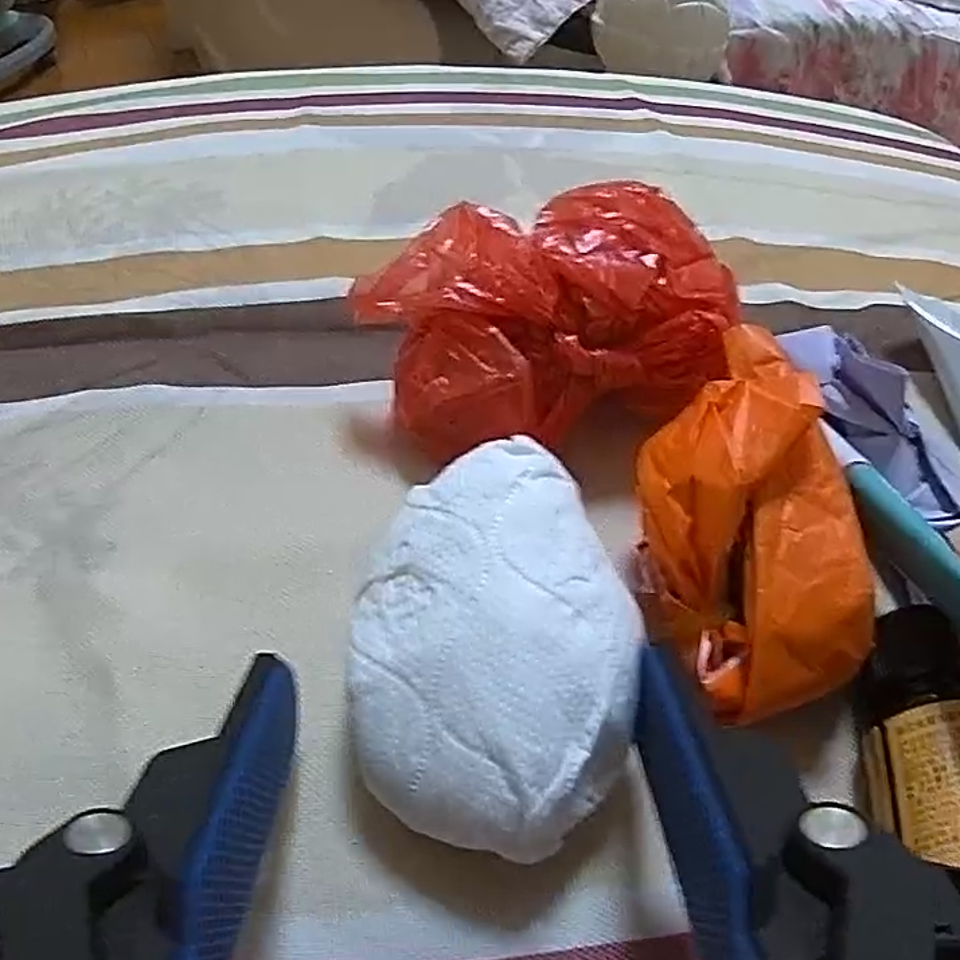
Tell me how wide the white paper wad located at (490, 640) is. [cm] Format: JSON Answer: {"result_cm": 4.0}
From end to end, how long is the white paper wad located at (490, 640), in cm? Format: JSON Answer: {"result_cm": 5.9}
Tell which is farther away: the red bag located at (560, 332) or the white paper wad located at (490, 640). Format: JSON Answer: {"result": "red bag"}
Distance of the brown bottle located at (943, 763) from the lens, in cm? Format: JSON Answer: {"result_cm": 10.6}
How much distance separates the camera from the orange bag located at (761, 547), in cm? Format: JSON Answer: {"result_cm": 12.0}
